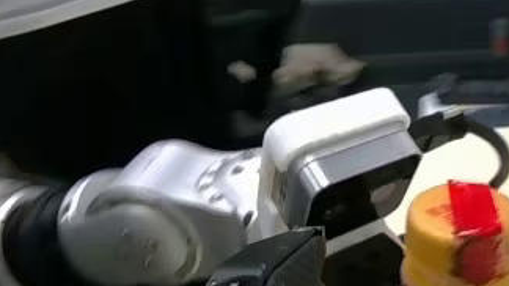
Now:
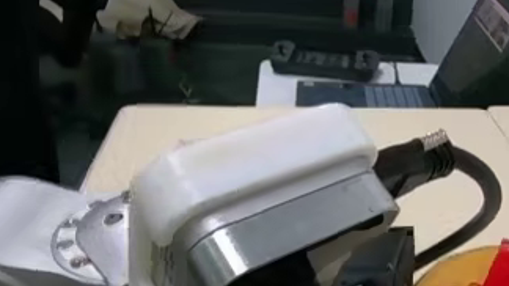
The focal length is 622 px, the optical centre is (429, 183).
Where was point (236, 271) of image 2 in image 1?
moved
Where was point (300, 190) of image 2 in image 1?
moved
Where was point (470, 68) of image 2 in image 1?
out of view
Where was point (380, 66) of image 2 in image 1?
out of view
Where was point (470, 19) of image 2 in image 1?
out of view
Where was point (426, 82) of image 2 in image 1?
out of view
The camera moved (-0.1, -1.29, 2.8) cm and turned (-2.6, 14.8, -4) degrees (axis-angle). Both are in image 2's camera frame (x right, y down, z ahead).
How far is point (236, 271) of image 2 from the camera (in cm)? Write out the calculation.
Match in image 1: it moved, so can't triangulate
Depth by eye ≈ 10.3 cm
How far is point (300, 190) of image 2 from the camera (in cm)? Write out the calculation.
Match in image 1: it moved, so can't triangulate
Depth by eye ≈ 11.6 cm
